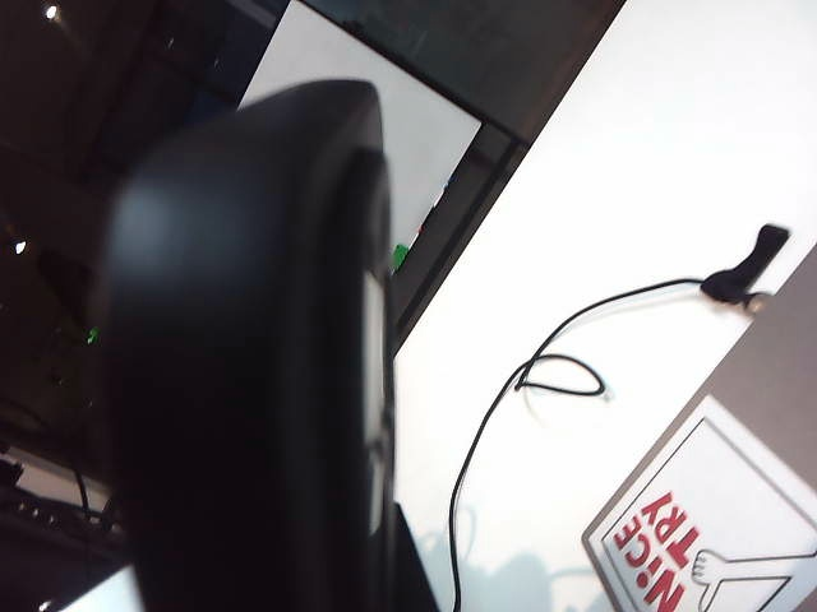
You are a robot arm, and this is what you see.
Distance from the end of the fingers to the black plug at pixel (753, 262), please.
0.280m
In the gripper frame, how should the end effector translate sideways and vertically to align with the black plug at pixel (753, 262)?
right: 0.178m and down: 0.056m
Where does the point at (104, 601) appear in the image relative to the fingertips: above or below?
below
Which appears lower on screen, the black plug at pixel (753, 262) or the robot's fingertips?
the robot's fingertips
